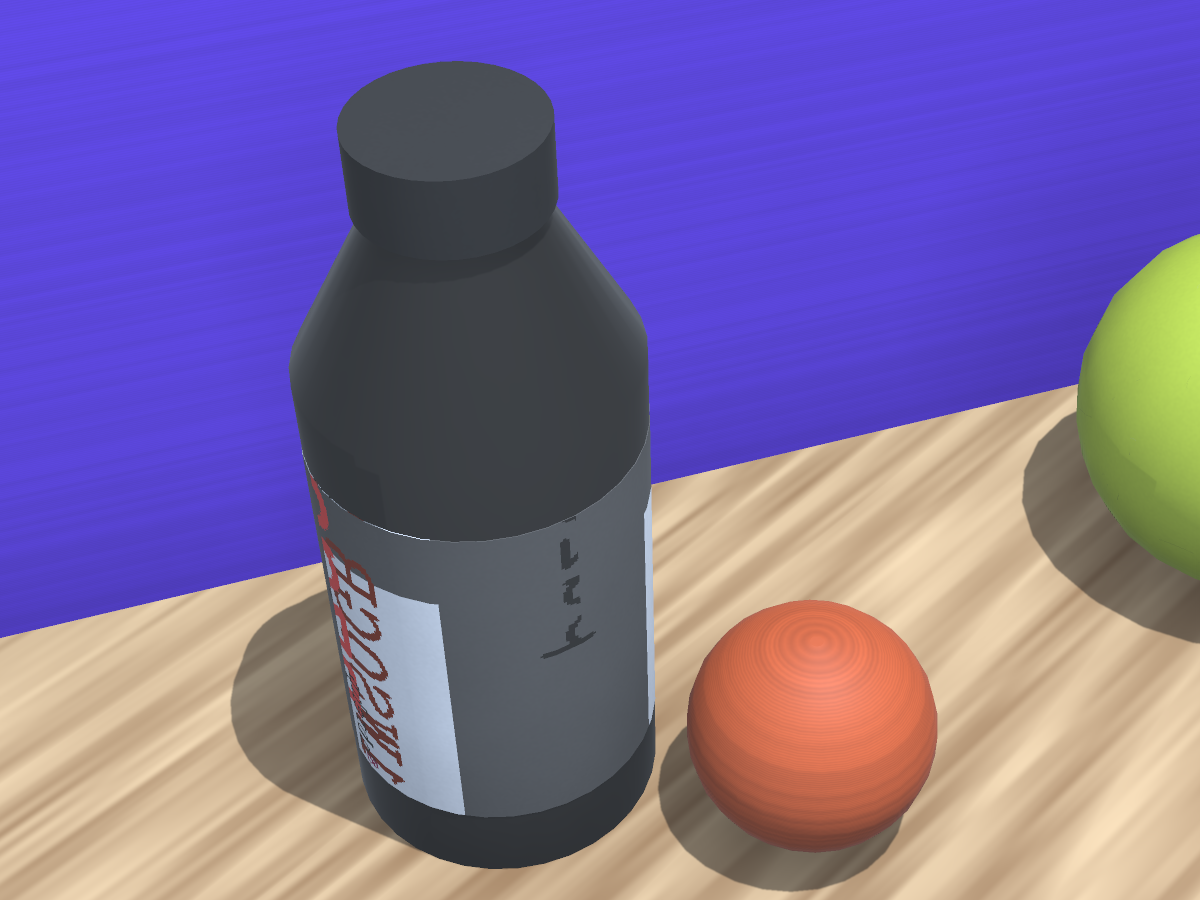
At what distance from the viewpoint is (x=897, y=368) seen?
411mm

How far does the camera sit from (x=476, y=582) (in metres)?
0.292

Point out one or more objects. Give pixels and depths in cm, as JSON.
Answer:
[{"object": "bottle", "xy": [480, 478], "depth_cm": 27.8}]

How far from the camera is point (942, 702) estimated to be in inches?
14.39

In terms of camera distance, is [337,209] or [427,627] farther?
[337,209]

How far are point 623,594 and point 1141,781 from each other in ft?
0.355

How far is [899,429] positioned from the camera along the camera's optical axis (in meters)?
0.422

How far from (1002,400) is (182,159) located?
191mm

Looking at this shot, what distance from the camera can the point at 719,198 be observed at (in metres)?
0.367

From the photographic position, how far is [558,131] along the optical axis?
34.6 centimetres

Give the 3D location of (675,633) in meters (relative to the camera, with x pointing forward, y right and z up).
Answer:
(0.380, 0.015, -0.036)

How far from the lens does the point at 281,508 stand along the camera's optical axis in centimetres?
38.5

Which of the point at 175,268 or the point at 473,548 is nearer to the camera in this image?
the point at 473,548

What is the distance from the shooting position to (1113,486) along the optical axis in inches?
14.38

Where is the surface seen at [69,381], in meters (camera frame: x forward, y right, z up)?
(0.350, -0.095, 0.012)

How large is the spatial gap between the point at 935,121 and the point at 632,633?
0.395 ft

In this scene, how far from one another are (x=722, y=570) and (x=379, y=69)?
0.126 metres

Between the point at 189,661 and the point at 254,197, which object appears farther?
the point at 189,661
